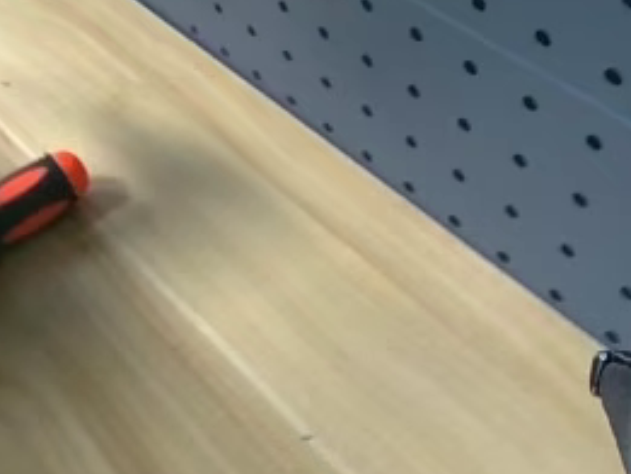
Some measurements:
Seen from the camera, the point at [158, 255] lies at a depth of 15.1 inches.
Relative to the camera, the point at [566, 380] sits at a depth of 13.2 inches.
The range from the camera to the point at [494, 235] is 14.1 inches.
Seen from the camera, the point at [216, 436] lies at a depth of 13.0 inches.
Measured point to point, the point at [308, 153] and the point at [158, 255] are 3.1 inches apart.
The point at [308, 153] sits 16.3 inches from the camera.
